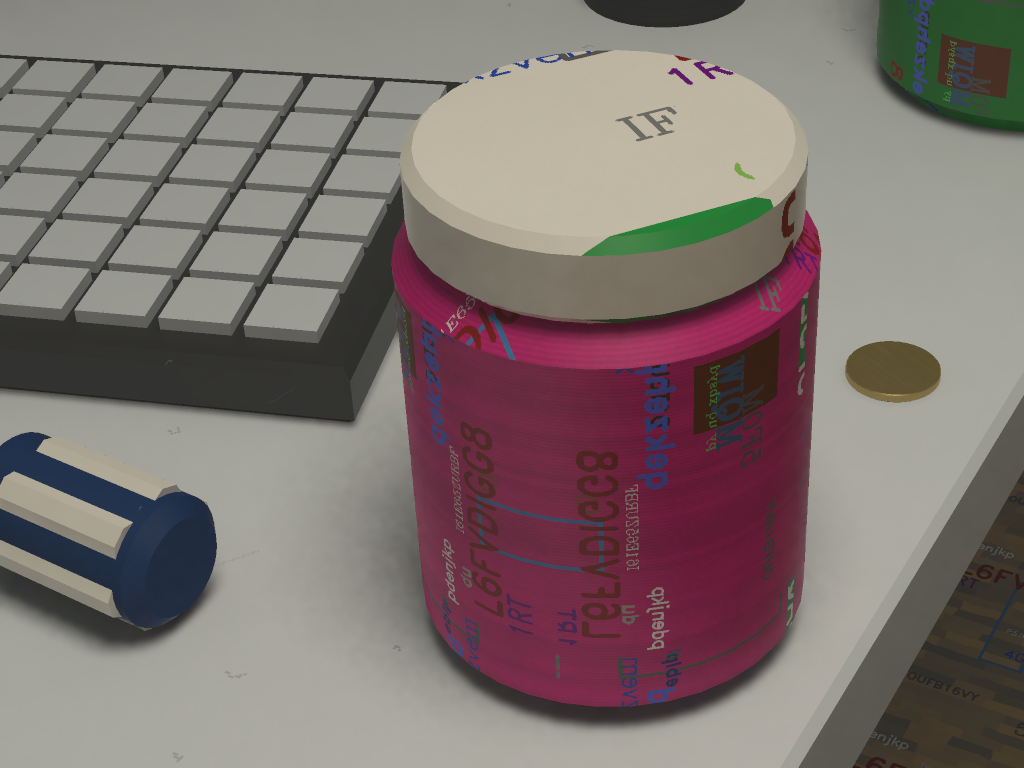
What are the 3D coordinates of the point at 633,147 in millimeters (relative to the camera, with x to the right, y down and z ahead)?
(19, -36, 303)

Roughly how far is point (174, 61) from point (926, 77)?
0.679 feet

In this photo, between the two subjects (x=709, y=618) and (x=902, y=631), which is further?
(x=902, y=631)

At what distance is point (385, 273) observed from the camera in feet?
1.410

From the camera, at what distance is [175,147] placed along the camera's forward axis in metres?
0.475

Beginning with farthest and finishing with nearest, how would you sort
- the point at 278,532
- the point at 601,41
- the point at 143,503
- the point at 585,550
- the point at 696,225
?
the point at 601,41 > the point at 278,532 > the point at 143,503 > the point at 585,550 > the point at 696,225

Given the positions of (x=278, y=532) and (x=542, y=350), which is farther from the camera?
(x=278, y=532)

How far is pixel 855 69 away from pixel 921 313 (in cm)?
11.8

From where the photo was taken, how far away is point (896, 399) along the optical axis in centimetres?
40.6

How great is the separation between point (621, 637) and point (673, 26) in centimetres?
27.3

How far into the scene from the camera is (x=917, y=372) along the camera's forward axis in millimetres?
411

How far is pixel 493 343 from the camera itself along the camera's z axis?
0.968ft

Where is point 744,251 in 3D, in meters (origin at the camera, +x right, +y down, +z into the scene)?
(0.034, -0.020, 0.290)

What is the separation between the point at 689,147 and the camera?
0.302 m

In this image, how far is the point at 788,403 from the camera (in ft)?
1.022

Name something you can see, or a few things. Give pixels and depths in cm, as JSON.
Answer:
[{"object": "jar", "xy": [609, 371], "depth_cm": 29.1}]

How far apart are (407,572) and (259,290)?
0.087m

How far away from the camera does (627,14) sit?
1.818 ft
